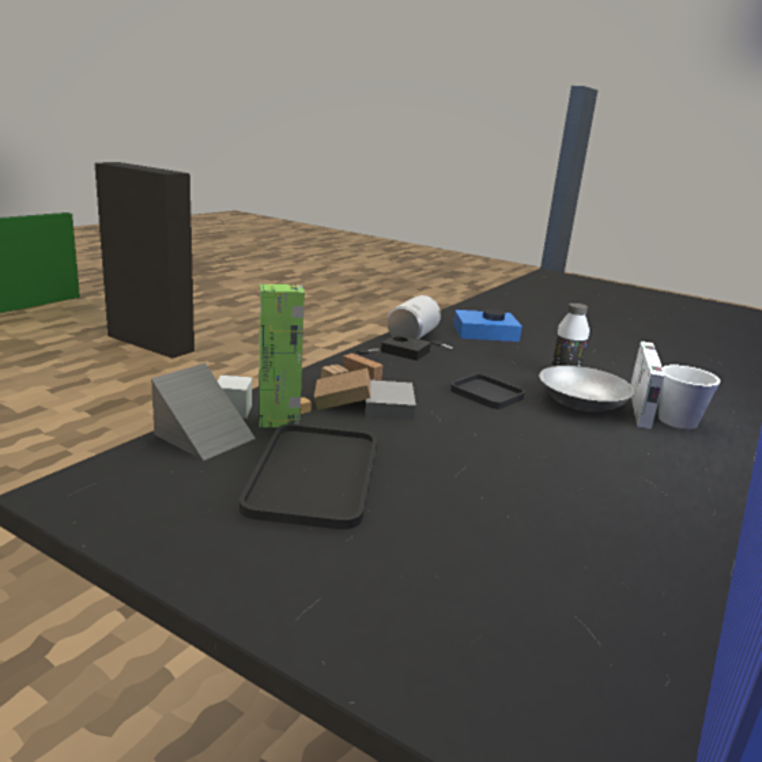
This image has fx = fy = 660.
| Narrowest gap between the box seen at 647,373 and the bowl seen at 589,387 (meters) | 0.008 m |
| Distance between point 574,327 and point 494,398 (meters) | 0.198 m |
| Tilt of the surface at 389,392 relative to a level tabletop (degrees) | 0° |
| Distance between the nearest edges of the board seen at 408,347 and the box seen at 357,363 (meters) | 0.108 m |
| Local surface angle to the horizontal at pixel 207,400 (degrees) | 39° |
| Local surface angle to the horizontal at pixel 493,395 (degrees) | 5° |
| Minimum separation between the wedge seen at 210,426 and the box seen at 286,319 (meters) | 0.025 m |
